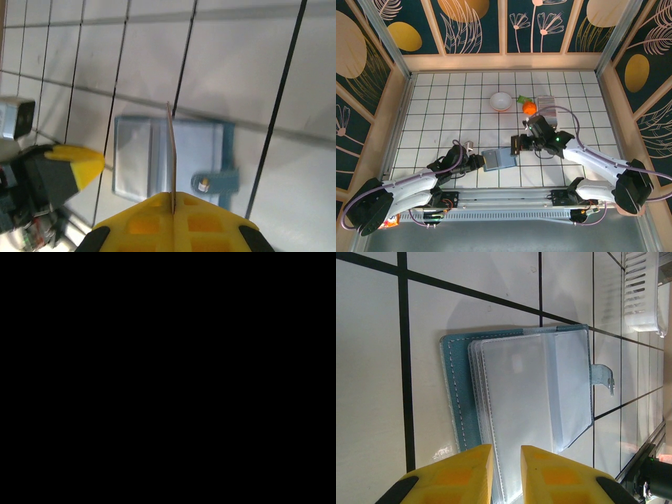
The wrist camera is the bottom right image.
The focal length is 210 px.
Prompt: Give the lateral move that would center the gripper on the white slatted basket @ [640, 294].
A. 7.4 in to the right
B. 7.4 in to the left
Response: A.

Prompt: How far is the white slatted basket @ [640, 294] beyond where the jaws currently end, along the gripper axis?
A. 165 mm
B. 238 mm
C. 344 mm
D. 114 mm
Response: B.

